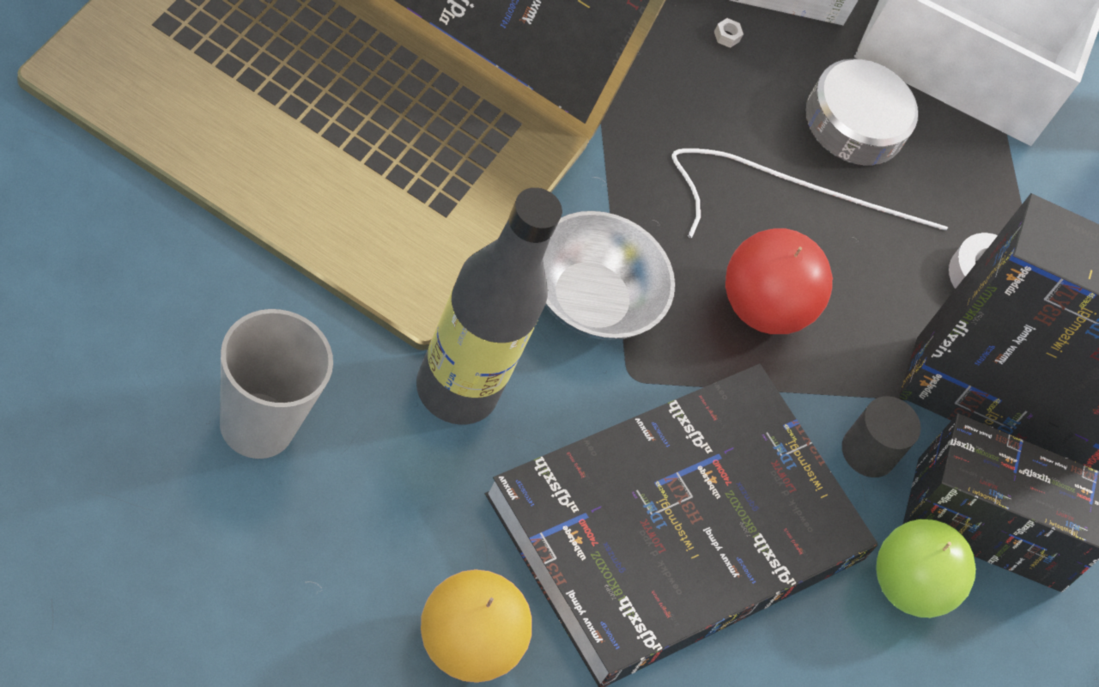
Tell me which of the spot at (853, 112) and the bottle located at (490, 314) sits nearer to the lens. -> The bottle located at (490, 314)
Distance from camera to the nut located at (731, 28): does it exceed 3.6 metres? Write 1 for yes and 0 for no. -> 0
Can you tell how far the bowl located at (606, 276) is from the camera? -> About 1.61 metres
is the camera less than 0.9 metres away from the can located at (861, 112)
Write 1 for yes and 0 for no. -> 0
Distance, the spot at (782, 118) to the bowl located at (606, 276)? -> About 0.23 metres
